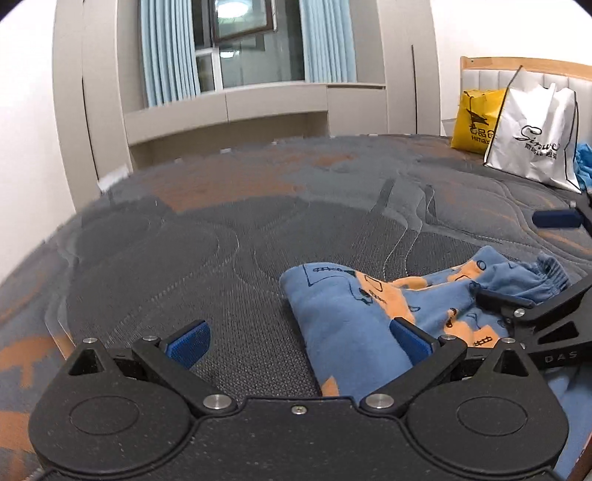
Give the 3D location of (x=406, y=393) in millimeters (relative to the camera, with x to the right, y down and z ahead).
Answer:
(27, 36, 61)

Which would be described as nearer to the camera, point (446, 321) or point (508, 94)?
point (446, 321)

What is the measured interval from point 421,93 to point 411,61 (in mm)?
264

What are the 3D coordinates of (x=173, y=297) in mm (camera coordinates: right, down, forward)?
(-118, 40, 237)

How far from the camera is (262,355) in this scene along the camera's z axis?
171 mm

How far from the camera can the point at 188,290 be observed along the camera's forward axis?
245 millimetres

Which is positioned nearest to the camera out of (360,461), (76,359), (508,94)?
(360,461)

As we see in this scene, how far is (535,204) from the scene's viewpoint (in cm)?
38.8

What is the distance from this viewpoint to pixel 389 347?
0.115 metres

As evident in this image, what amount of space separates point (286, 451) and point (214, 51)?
2524mm

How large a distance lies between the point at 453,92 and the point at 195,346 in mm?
2296

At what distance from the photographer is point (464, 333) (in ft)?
0.466

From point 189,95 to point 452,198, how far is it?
2019 mm

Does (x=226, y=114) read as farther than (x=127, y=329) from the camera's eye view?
Yes

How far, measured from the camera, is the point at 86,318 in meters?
0.207

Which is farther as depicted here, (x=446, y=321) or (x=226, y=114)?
(x=226, y=114)

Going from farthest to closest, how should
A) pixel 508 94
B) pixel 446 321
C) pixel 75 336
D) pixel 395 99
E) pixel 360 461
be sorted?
pixel 395 99
pixel 508 94
pixel 75 336
pixel 446 321
pixel 360 461

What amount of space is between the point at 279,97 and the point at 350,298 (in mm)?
1726

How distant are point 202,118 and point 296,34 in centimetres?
139.4

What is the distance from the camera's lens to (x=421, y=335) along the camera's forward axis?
107mm

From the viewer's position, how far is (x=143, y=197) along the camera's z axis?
1.933 ft

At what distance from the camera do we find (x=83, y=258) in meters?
0.326

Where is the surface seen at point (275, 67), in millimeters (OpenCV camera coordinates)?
(-222, -1657, 2040)
